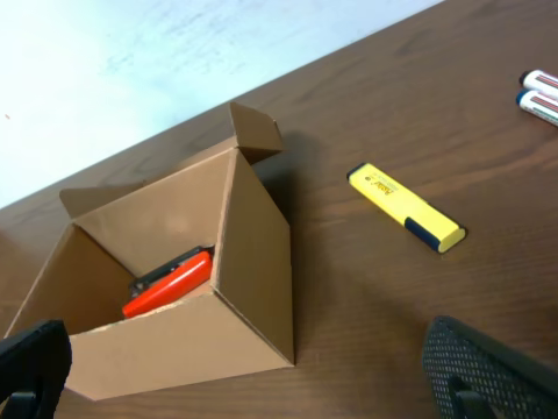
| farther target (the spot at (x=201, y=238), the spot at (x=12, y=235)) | the spot at (x=12, y=235) |
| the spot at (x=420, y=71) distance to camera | 43.0 centimeters |
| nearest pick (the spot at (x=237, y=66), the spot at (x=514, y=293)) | the spot at (x=514, y=293) |
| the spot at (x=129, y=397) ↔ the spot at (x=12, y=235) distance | 58.6 centimeters |
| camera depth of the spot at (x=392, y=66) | 46.5 centimeters |
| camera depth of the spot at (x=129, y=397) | 29.9 centimeters |
